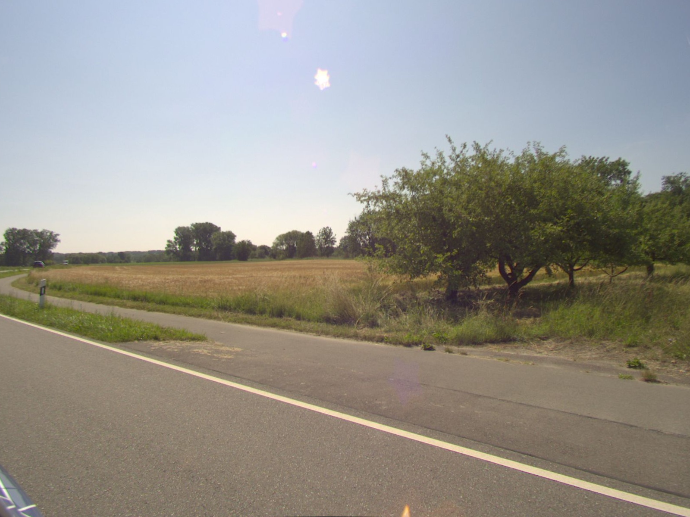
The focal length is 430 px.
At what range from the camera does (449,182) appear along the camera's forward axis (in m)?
14.5

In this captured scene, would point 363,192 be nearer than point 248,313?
No

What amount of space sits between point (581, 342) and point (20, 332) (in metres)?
12.2

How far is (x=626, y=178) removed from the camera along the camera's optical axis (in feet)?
62.5

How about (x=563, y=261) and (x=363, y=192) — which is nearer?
(x=563, y=261)

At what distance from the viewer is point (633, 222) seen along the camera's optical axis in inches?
599

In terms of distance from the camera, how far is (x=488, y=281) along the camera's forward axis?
1318cm

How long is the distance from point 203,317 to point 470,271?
26.6ft

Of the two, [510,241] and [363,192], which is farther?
[363,192]

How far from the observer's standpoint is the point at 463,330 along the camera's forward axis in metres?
8.87

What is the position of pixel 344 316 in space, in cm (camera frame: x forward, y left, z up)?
(1065, 2, -139)

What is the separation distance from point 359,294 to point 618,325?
619 cm

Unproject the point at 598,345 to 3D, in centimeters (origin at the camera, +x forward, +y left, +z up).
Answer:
(842, -487, -163)

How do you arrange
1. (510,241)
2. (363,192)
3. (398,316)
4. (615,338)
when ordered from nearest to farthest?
(615,338)
(398,316)
(510,241)
(363,192)

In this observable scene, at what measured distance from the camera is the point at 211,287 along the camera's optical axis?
2164 centimetres

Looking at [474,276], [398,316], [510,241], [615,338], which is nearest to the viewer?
[615,338]

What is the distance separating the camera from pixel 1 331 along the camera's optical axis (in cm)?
983

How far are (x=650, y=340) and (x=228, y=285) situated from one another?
1864 cm

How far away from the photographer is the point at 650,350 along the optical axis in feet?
26.0

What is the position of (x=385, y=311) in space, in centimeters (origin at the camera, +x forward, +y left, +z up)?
(1046, -99, -124)

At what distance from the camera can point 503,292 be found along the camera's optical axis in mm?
17463

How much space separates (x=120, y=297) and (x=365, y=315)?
558 inches

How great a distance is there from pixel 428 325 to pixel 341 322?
6.98ft
